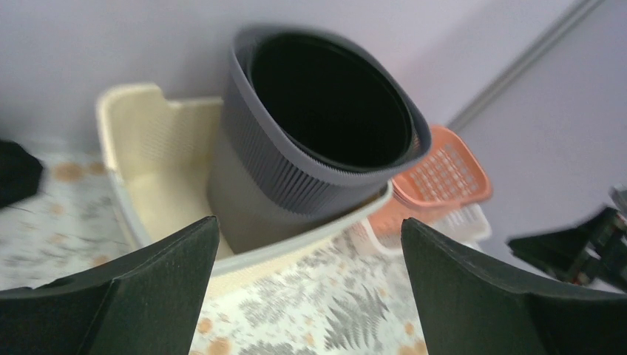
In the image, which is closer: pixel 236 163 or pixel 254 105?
pixel 254 105

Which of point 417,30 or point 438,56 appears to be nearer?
point 417,30

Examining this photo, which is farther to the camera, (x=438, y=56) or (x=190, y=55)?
(x=438, y=56)

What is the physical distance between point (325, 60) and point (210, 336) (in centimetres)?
42.7

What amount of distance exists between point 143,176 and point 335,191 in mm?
361

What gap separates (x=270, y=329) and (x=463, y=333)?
46.1 centimetres

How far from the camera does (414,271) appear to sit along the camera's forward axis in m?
0.129

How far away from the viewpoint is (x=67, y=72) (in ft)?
1.404

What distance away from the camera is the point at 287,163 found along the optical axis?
0.328 metres

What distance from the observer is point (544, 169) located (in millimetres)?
759

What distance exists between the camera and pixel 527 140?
2.588 feet

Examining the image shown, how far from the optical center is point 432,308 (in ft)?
0.363

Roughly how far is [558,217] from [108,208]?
93.0 cm

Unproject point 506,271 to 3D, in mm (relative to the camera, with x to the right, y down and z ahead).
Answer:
(51, 24, 83)

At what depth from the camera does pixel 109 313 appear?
70mm

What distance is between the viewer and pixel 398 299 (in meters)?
0.631

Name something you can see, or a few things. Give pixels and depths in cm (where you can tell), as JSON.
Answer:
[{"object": "cream basket", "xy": [159, 170], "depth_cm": 54.8}, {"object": "grey bin", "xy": [318, 148]}]

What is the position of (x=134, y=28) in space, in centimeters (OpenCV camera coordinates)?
(-23.5, -19.8, 40.9)
